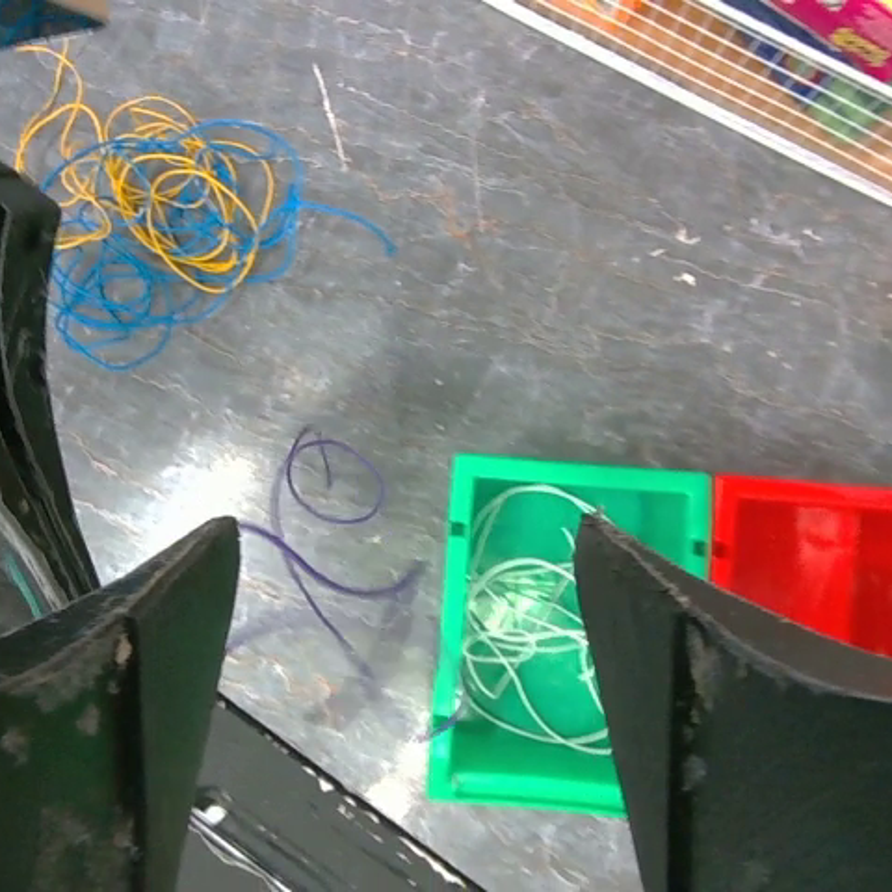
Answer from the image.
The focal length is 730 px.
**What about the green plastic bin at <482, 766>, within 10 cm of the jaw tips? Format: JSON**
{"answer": false}

